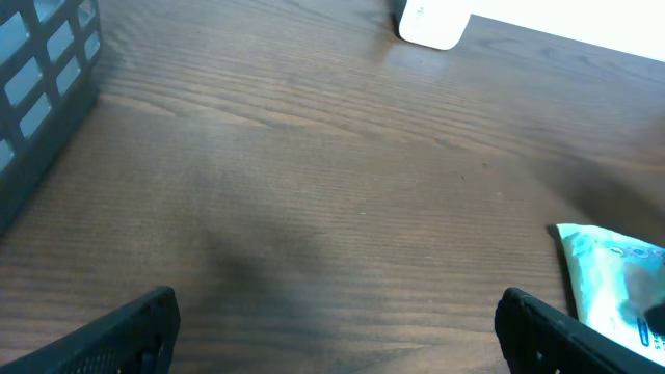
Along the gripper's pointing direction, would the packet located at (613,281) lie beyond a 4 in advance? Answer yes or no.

Yes

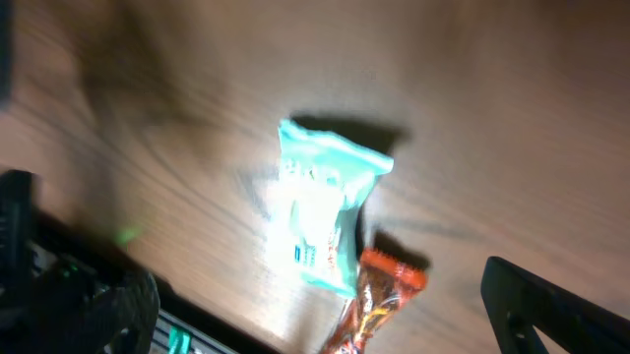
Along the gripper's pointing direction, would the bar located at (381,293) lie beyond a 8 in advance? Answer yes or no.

No

